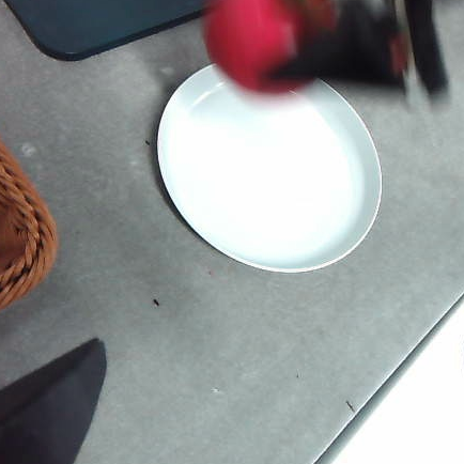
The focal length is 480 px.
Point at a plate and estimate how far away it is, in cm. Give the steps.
Position in the image: (273, 178)
Opposite edges: (159, 155), (381, 188)
Span in pixels = sqrt((381 - 159)^2 + (188 - 155)^2) = 224 px
Actual span: about 18.6 cm
Distance = focal length * actual span / span in pixels = 480 * 18.6 / 224 = 39.9 cm
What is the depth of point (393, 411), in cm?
37.2
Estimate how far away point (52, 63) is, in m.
0.364
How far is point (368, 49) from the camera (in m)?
0.220
